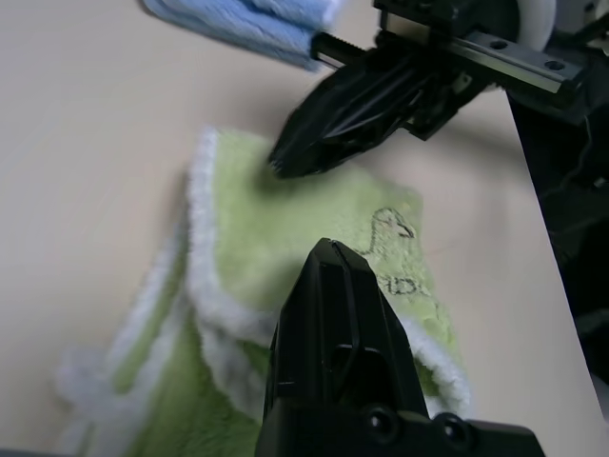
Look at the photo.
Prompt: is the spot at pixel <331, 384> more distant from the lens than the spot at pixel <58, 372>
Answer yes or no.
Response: no

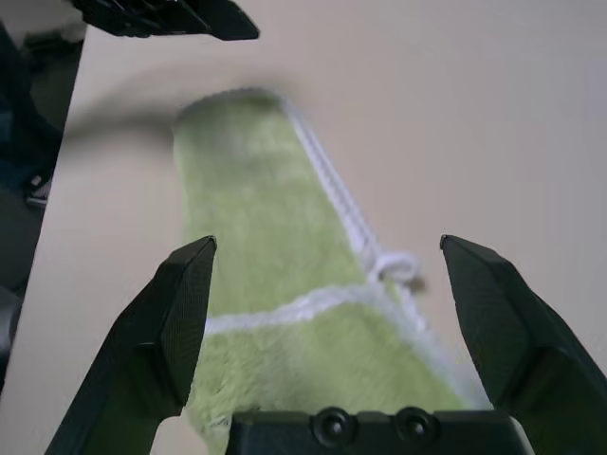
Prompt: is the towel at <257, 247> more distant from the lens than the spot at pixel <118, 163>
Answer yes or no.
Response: no

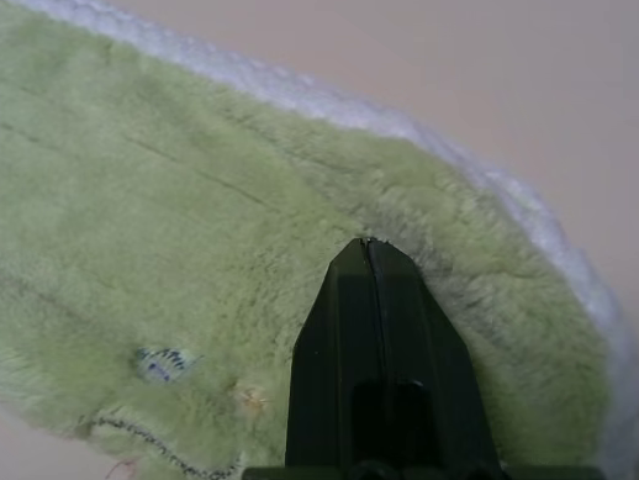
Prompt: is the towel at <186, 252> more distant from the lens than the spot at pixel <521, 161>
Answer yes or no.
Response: no

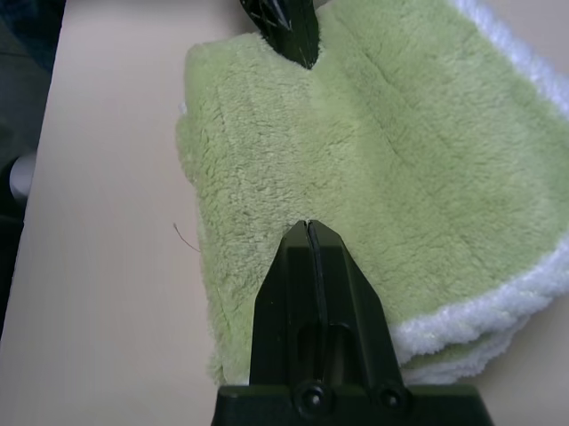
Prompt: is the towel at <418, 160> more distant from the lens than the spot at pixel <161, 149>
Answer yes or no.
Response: no

